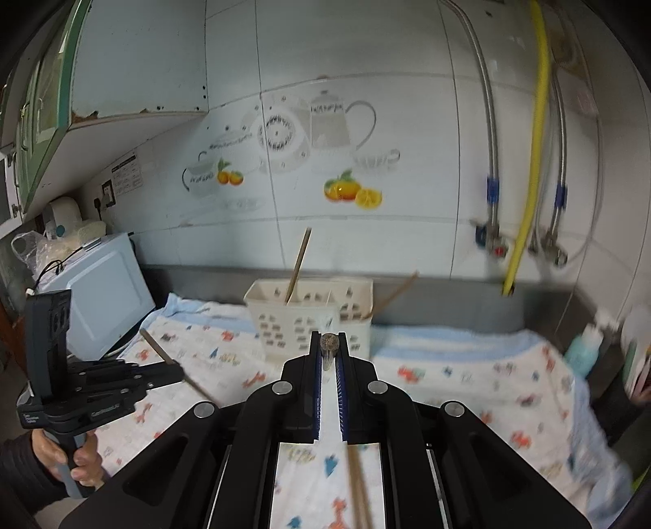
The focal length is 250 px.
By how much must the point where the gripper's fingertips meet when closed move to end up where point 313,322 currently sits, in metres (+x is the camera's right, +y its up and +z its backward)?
(-0.018, -0.031, -0.236)

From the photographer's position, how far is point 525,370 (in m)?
0.324

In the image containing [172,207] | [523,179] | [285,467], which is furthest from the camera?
[172,207]

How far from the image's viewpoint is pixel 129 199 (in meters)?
0.553

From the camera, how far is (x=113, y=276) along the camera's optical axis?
0.474m

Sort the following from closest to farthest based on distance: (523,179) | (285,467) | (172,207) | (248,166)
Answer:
(285,467) < (523,179) < (248,166) < (172,207)

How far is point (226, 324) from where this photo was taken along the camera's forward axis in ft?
1.779

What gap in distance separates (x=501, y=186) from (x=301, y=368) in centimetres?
42.3

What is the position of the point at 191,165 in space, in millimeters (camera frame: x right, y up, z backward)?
(-293, 245, -455)

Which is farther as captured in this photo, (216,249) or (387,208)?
(216,249)

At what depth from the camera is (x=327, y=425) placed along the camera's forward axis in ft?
1.045

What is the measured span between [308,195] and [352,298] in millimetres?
197

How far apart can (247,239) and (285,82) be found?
1.073 ft

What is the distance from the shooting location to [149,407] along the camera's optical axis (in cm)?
33.4

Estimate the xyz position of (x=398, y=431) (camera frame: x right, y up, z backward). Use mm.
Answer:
(20, -43, -58)

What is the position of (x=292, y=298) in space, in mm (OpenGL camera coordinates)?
(-54, -36, -416)

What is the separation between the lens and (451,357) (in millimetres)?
397

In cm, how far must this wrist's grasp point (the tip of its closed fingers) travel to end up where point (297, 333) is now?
26.5

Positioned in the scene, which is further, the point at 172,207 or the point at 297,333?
the point at 172,207

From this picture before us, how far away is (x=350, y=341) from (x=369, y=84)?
0.414 m

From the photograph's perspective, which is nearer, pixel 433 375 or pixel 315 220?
pixel 433 375

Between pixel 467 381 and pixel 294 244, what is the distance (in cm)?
40.8

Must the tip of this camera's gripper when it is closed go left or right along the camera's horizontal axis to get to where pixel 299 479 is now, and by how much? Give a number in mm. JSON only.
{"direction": "left", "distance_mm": 34}

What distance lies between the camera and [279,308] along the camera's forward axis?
1.189ft

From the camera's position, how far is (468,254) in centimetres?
40.0

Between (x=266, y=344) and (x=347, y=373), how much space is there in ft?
1.180

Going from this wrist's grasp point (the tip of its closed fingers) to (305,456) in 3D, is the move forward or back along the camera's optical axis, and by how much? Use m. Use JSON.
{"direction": "forward", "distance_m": 0.146}
